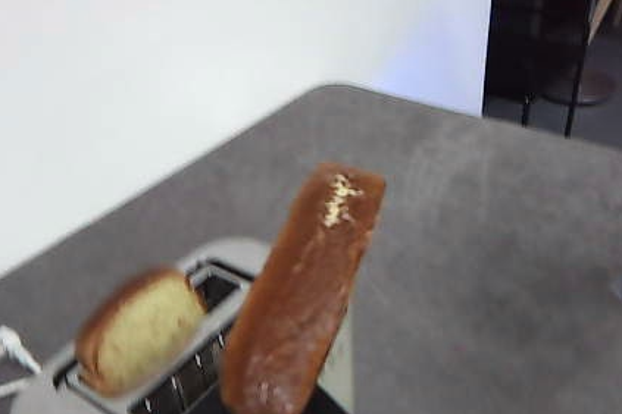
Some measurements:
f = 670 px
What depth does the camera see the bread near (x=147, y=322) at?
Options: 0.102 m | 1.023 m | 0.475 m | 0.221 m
0.475 m
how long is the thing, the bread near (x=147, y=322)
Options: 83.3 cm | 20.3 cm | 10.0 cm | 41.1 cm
10.0 cm
